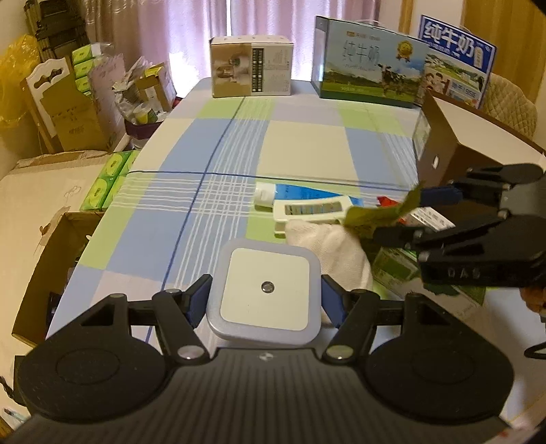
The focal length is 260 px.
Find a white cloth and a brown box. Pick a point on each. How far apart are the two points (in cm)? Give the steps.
White cloth: at (328, 249), depth ≈ 19.7 cm
Brown box: at (450, 136), depth ≈ 23.4 cm
Difference across the image ≈ 20.9 cm
Depth difference = 23.4 - 19.7 = 3.7 cm
Total distance = sqrt(difference across the image^2 + depth difference^2) = sqrt(20.9^2 + 3.7^2) = 21.2 cm
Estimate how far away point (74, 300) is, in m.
0.204
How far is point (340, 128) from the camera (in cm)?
45.1
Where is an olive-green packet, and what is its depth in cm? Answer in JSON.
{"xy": [372, 218], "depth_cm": 19.4}
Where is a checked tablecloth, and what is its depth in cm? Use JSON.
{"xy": [300, 143], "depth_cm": 40.7}
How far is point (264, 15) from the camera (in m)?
1.100
